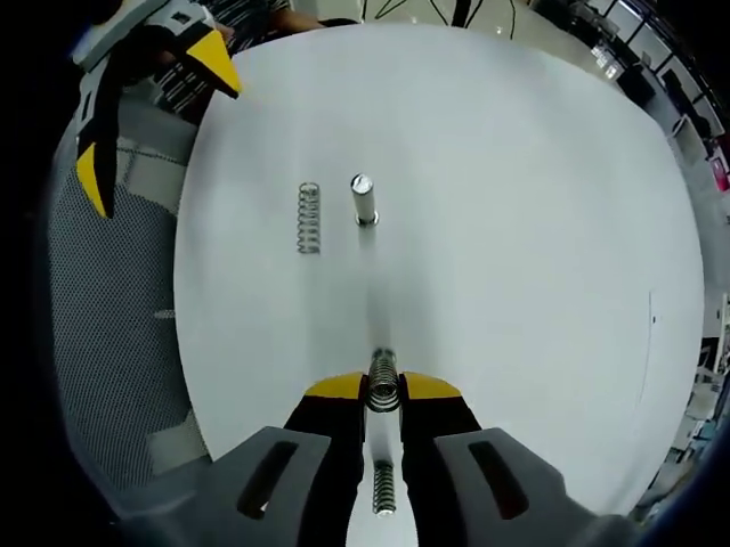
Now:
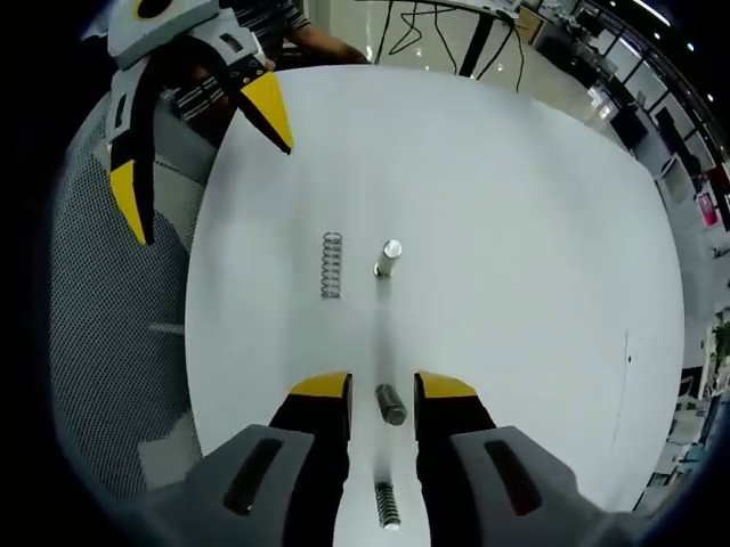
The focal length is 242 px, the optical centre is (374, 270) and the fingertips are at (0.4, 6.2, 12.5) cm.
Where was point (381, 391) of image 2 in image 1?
[373, 356]
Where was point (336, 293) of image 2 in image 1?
[315, 247]
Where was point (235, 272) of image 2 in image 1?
[216, 242]
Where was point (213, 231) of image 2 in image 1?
[196, 205]
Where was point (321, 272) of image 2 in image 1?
[297, 226]
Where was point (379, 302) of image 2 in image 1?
[363, 253]
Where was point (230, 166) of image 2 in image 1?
[211, 140]
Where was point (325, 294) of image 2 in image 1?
[303, 249]
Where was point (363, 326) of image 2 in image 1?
[347, 282]
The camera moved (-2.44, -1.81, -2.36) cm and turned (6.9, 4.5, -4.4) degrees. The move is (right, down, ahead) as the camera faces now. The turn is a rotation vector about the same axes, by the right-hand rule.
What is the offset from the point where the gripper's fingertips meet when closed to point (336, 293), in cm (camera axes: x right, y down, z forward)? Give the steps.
Match in image 1: (315, 247)
Lens distortion: small
Corrected for the turn = (315, 247) rotated by (-6.9, -4.5, 4.4) degrees = (296, 271)
Parallax in x = 296 − 336 = -40 px
Pixels from centre = 296 − 374 = -78 px
Depth = (focal length × move right − pixels from centre × move ahead) / parallax = (242 × (-2.44) − (-78) × (-2.36)) / (-40) = (-590.48 − 184.08) / (-40) = -774.56 / (-40) = 19.4 cm
Right of the camera = (x − centre x) × depth / focal length = (336 − 374) × 19.4 / 242 = -3.0 cm
Down from the camera = (y − centre y) × depth / focal length = (293 − 270) × 19.4 / 242 = 1.8 cm
Offset = (right, down, depth) − fingertips = (-3.0, 1.8, 19.4) − (0.4, 6.2, 12.5) = (-3.4, -4.4, 6.9) cm
Is that point where the fingertips would close? no
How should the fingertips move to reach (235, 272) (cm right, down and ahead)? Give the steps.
Match in image 1: (216, 242)
Lens distortion: too large to triangulate
Depth by eye ≈ 19.3 cm
Right of the camera ≈ -12.6 cm
Down from the camera ≈ 0.2 cm
Offset = (right, down, depth) − fingertips = (-12.6, 0.2, 19.3) − (0.4, 6.2, 12.5) = (-13.0, -6.0, 6.8) cm
Is that point where the fingertips would close? no
